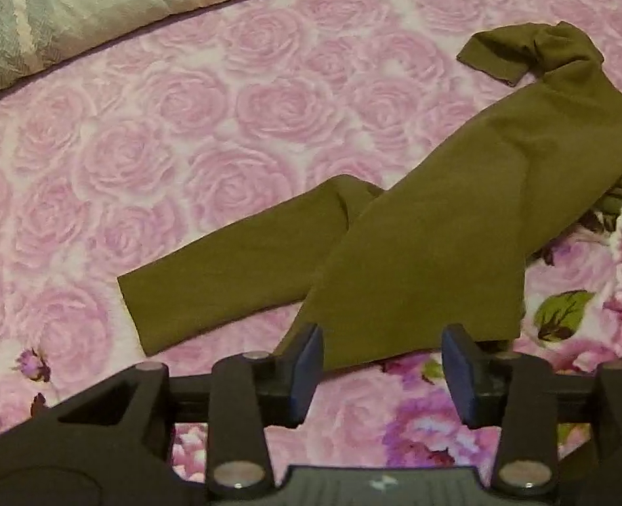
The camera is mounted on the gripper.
point (599, 286) range from camera = 44.5 centimeters.
depth to point (437, 397) = 41.7 centimeters.
camera-to-point (162, 279) distance = 48.4 centimeters.
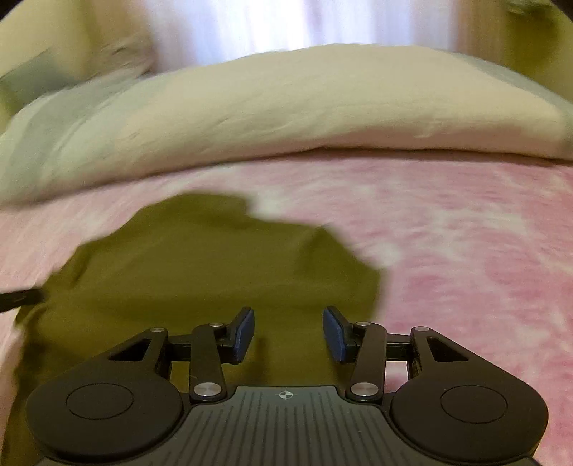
point (496, 278) range from camera = 18.8 centimeters.
depth to point (502, 174) = 28.9 centimeters.
camera-to-point (360, 375) distance = 6.4 centimeters.
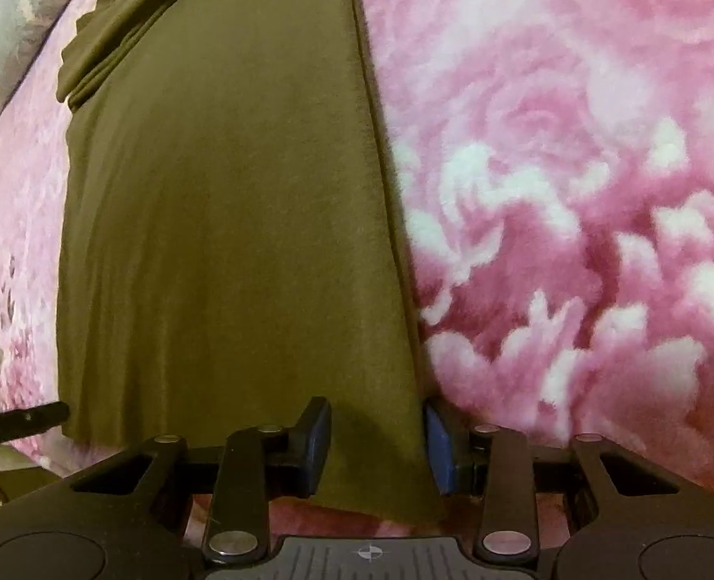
point (699, 231) range from camera = 10.3 centimeters.
depth to point (184, 214) = 24.4 centimeters.
camera-to-point (615, 350) distance = 11.7 centimeters.
